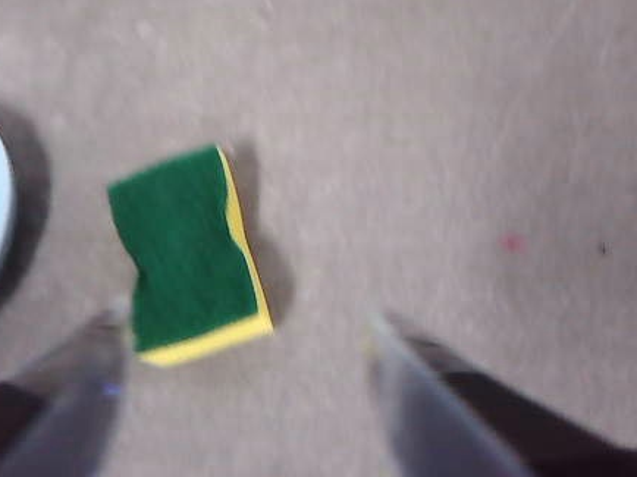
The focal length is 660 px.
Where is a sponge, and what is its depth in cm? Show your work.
Position in the image: (200, 304)
Edge pixels: (157, 164), (208, 353)
Apparent size = √((208 − 157)² + (353 − 164)²) = 196 px
Real size ≈ 10.1 cm
Distance from the camera = focal length × real size / apparent size = 660 × 10.1 / 196 = 34.0 cm
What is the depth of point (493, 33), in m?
0.35
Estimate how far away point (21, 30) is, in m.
0.48
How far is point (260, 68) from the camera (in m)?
0.40
